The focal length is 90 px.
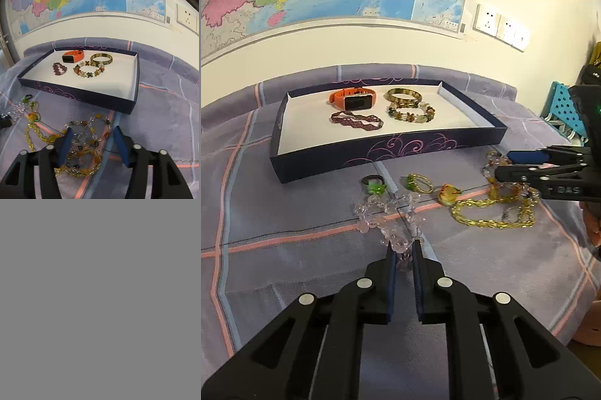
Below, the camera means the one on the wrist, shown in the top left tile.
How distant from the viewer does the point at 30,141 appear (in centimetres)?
10.7

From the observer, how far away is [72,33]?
1.042 feet

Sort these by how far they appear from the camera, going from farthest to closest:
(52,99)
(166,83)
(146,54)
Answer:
(146,54) > (166,83) > (52,99)

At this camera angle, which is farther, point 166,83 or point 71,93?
point 166,83

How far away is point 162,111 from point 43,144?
0.657ft

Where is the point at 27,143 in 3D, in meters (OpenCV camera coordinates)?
(-0.115, 0.068, 0.105)

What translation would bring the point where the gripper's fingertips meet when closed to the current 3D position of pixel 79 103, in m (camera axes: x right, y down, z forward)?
(-0.026, -0.039, 0.029)

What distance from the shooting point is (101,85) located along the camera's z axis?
182mm

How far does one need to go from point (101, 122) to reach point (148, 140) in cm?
7.3

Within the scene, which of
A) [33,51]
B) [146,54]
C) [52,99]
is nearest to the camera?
[52,99]

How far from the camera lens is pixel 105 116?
13.8 cm

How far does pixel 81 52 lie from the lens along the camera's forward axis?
0.269m

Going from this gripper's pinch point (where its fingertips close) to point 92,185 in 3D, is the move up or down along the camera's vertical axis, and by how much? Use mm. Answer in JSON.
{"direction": "down", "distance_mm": 54}

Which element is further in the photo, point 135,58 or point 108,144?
point 135,58

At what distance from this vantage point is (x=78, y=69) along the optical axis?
207 mm

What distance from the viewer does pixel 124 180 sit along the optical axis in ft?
0.250

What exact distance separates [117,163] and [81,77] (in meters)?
0.175

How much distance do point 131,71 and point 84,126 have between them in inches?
6.54

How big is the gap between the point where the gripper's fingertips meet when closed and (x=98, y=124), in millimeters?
13

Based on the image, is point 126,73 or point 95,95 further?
point 126,73

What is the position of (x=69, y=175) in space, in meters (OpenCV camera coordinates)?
(-0.035, 0.092, 0.082)

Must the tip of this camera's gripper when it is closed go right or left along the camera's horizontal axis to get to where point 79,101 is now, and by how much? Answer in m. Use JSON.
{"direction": "left", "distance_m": 0.026}

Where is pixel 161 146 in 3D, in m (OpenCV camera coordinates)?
(0.091, 0.064, 0.100)

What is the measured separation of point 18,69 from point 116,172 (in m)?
0.462

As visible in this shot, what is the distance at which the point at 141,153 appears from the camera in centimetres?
6.4

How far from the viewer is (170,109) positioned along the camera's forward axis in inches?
5.48

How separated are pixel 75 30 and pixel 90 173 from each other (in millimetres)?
445
